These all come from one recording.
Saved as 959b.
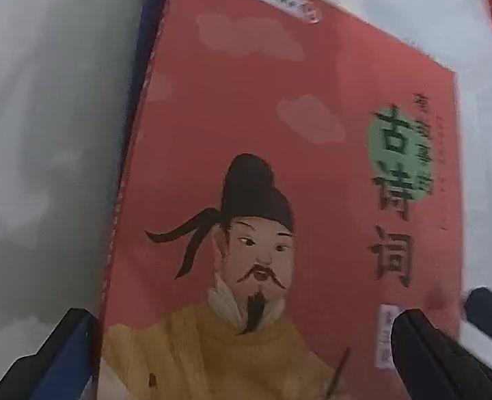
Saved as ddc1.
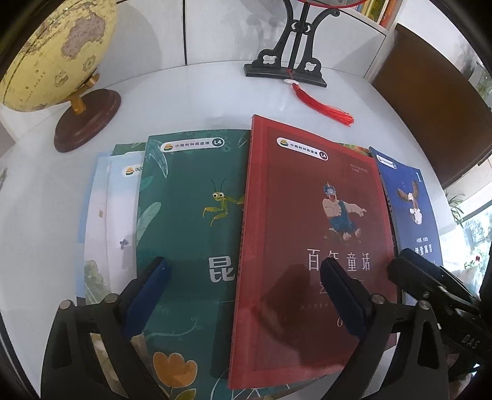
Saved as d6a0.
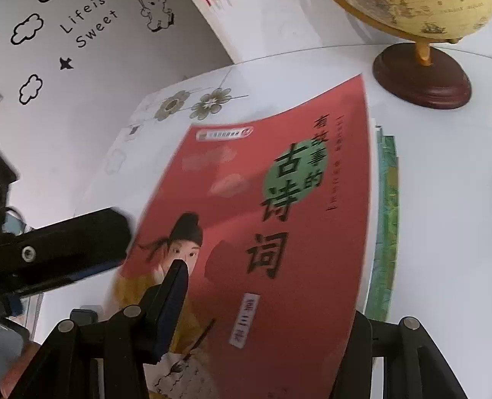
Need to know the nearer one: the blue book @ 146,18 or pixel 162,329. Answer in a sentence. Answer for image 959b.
The nearer one is pixel 162,329.
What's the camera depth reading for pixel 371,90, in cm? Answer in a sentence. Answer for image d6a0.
Its depth is about 22.6 cm.
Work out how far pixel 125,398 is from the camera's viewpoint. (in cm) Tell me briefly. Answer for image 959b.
Roughly 10.6 cm from the viewpoint.
